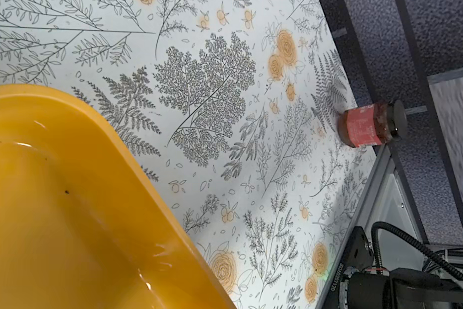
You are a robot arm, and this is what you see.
**Given that the yellow tray at (0, 207) won't move, must the red jar go left or right to reach it?**
left

**In the wrist camera's frame, what's the left/right, up/down and forward/back translation from the black lid at (397, 110) to the yellow tray at (0, 207)?**
left by 371 millimeters, down by 86 millimeters and back by 273 millimeters

**is the red jar more than 120 millimeters across
Reply YES or NO.**
NO

**Measured from the camera, is the yellow tray at (0, 207) farther or closer than the red jar?**
closer

**Using the red jar as the origin, is the yellow tray at (0, 207) up or down along the image's vertical axis?**
down

